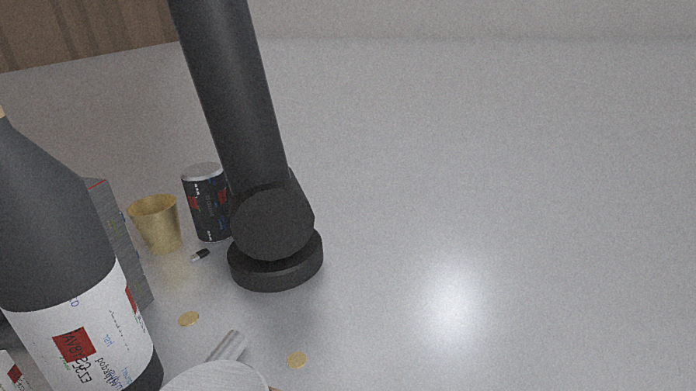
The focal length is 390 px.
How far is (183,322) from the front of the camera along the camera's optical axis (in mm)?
490

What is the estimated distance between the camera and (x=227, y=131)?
44.6 centimetres

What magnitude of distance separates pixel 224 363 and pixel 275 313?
0.232m

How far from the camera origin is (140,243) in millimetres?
657

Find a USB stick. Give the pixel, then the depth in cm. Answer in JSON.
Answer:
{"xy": [200, 254], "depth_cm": 60.6}

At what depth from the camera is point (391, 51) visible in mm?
2333

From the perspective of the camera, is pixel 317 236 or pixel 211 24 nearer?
pixel 211 24

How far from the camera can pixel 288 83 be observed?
1.710 meters

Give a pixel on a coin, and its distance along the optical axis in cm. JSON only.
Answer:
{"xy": [188, 319], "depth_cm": 49.5}

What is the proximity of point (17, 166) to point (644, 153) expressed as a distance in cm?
106.1

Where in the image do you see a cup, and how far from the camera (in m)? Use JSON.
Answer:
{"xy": [157, 225], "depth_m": 0.592}

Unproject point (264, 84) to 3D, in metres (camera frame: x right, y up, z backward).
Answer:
(-0.097, 0.128, -0.451)

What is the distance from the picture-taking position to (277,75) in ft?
6.166

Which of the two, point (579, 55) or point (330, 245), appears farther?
point (579, 55)

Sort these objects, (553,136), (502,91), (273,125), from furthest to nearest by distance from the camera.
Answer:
(502,91) → (553,136) → (273,125)

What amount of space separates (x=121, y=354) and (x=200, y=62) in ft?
0.970

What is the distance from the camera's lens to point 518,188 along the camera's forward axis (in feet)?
2.469

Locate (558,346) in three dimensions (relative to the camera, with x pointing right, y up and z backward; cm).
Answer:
(23.2, -16.7, -42.9)

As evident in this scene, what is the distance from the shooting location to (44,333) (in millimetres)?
313

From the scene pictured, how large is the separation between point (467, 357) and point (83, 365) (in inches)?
14.57
